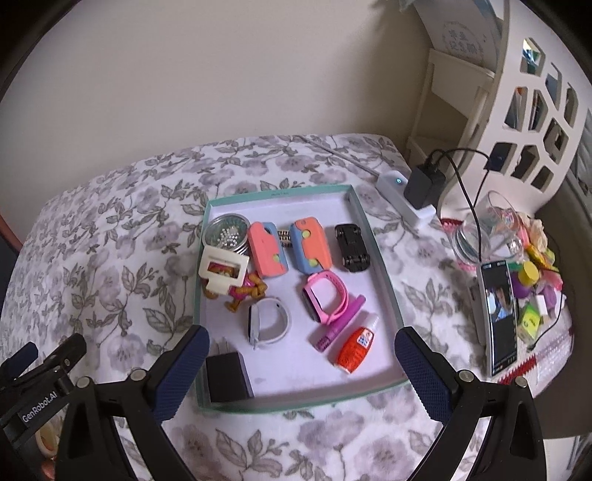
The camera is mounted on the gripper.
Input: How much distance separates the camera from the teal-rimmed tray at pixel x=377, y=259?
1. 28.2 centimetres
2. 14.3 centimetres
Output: 1.
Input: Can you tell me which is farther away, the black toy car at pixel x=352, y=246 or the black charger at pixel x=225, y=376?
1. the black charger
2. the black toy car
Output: 2.
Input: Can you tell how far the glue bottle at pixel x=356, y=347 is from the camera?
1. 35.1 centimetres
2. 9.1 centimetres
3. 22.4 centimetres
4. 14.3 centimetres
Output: 3.
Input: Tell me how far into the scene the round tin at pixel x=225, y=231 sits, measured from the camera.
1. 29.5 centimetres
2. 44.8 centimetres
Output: 1.
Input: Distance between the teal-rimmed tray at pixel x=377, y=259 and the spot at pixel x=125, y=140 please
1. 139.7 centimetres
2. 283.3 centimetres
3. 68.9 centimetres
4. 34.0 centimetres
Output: 3.
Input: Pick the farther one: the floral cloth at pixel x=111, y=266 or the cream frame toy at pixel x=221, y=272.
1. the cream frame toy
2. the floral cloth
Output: 2.
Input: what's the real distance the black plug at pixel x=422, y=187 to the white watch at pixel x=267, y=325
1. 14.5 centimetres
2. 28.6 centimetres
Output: 2.
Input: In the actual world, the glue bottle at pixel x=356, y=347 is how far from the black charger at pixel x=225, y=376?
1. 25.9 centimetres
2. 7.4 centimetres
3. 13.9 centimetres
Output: 3.
